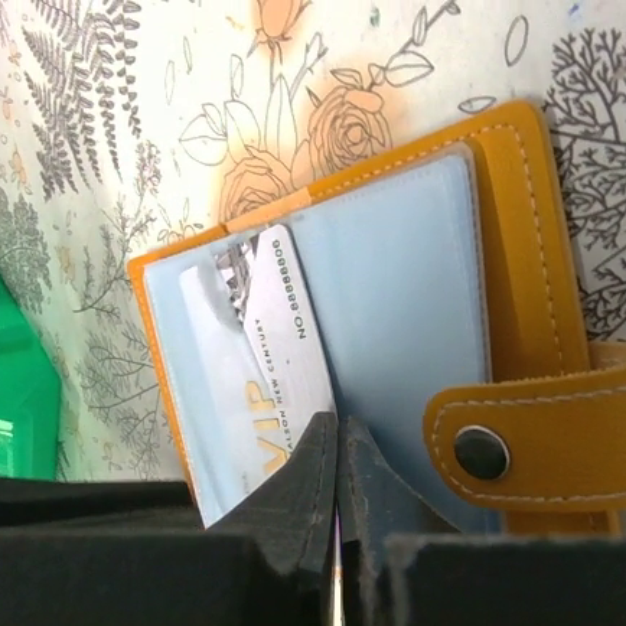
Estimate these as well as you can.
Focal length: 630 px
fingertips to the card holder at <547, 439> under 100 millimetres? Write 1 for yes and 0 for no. 1
